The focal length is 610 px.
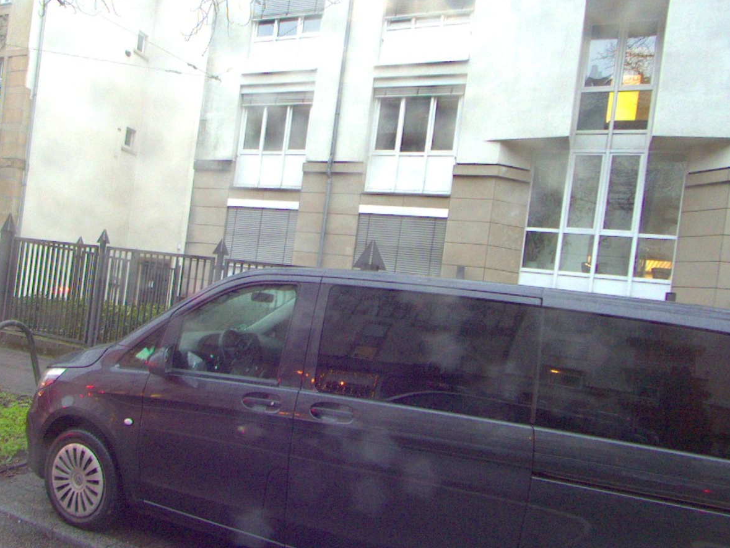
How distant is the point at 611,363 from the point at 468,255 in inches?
445

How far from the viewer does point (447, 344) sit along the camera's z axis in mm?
3128

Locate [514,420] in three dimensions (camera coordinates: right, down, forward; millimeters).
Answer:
(682, 658, 2932)

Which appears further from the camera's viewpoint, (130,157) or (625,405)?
(130,157)

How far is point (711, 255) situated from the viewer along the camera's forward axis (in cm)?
1278

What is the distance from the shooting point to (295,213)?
15.7 m

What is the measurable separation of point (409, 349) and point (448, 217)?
37.3ft

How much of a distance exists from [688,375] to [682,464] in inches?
14.0

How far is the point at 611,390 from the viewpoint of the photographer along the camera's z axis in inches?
110

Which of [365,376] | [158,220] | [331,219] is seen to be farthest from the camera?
[158,220]

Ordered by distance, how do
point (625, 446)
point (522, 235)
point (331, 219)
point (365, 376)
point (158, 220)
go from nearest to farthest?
point (625, 446) < point (365, 376) < point (522, 235) < point (331, 219) < point (158, 220)

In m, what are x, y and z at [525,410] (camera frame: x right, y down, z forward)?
(0.73, 0.61, 2.92)

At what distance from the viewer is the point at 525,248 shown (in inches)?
564

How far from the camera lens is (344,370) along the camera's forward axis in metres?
3.24

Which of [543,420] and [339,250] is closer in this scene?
[543,420]

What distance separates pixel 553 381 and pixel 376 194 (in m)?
12.2

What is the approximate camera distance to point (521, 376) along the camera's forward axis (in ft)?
9.73

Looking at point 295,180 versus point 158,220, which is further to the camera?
point 158,220

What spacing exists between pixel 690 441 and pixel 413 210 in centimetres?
1207

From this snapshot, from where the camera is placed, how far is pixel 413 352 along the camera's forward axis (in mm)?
3168

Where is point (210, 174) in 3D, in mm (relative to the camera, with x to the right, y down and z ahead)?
(-4258, -2626, 16522)

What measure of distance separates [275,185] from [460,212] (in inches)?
193

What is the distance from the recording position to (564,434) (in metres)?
2.80
